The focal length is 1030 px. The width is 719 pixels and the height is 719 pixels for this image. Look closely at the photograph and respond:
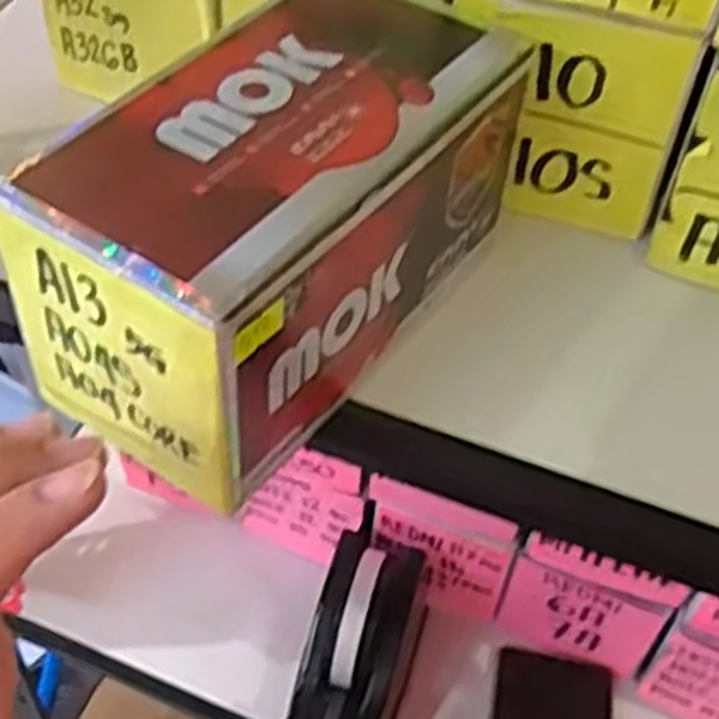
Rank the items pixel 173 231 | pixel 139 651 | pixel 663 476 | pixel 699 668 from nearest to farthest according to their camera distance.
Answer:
pixel 173 231
pixel 663 476
pixel 699 668
pixel 139 651

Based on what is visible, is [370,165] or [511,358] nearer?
[370,165]

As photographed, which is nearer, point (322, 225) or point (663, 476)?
point (322, 225)

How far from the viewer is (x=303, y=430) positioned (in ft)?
1.20

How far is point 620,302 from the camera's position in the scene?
42.5cm

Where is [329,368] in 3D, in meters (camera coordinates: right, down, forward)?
(-0.010, 0.003, 0.355)

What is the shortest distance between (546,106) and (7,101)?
10.27 inches

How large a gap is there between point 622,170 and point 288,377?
18.2cm

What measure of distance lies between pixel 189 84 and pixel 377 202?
3.19 inches

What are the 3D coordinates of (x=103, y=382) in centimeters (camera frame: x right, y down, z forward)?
(-8.6, 0.8, 34.0)

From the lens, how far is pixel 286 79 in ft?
1.16

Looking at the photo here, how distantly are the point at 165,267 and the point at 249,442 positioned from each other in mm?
70

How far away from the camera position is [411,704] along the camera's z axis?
2.194 feet

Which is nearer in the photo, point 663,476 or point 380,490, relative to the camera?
point 663,476

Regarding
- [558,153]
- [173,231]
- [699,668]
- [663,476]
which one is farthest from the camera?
[699,668]

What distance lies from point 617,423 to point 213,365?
166mm

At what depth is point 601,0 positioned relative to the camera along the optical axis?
0.39 meters

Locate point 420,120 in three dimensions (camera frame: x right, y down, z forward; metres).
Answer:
(0.019, -0.077, 0.343)

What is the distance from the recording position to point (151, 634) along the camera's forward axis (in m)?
0.70

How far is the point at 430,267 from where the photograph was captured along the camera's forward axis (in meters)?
0.39

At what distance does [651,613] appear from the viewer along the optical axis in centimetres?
63.4

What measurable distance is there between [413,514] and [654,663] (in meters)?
0.18

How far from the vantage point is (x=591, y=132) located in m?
0.42
